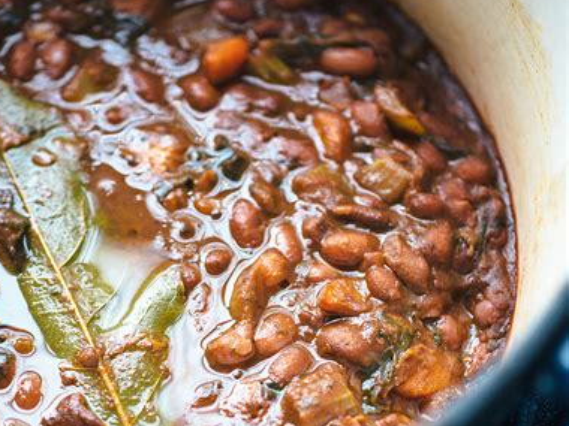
From the viewpoint of this photo, point (147, 163) is 18 inches away.
From the lens, the red bean seen at (351, 343) is about 17 inches away.
The straight-line distance between the herb leaf seen at (60, 274) and the red bean seen at (351, 343) is 3 inches.
The straight-line distance between point (12, 346) and point (92, 259) is 1 inch.
The distance from the camera to the herb leaf seen at (60, 274) is 17 inches.
Point (443, 283) lies at roughly 17 inches from the camera.
Point (92, 259) lies at roughly 17 inches from the camera.
